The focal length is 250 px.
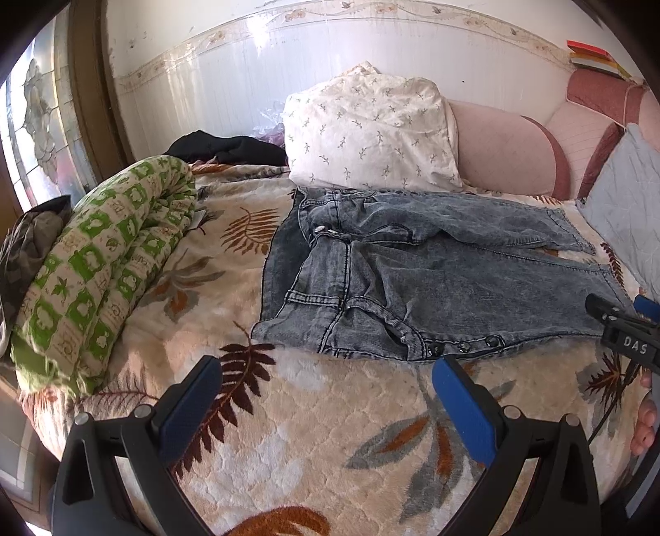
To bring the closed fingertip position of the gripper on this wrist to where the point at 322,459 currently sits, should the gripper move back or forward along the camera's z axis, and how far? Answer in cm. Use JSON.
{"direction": "forward", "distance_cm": 3.3}

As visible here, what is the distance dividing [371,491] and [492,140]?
717mm

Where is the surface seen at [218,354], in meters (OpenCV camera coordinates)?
(-0.108, 0.073, 0.234)

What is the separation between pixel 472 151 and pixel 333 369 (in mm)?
588

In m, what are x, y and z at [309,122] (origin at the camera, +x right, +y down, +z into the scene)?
(-0.035, -0.349, 0.470)

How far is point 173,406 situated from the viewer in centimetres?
6.6

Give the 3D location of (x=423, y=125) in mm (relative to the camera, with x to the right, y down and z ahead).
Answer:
(213, -343, 444)

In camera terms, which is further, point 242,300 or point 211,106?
point 211,106

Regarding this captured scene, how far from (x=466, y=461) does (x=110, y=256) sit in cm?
42.7

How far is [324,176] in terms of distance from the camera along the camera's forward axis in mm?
482

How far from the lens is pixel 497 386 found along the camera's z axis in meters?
0.186

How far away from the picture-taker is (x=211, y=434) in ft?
0.579

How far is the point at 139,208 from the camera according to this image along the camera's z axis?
288 millimetres

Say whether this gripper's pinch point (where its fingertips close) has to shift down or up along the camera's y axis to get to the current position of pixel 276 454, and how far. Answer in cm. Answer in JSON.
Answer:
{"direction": "down", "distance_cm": 10.2}

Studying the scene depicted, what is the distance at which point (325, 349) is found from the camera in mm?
217

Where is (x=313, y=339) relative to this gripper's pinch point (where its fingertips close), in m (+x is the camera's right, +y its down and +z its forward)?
(-0.010, 0.014, 0.086)

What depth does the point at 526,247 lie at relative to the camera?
0.315 m

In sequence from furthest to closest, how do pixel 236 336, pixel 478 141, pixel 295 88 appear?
pixel 295 88 → pixel 478 141 → pixel 236 336

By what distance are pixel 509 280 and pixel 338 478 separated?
315 millimetres

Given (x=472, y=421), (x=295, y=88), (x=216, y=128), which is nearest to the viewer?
(x=472, y=421)

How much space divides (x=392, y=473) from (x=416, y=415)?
55 mm

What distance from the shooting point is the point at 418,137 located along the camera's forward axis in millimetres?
426

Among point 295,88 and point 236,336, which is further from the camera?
point 295,88

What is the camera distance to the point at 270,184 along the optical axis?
1.730 ft

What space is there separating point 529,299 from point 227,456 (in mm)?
378

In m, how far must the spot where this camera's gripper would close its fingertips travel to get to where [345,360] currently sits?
0.107

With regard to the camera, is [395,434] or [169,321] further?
[169,321]
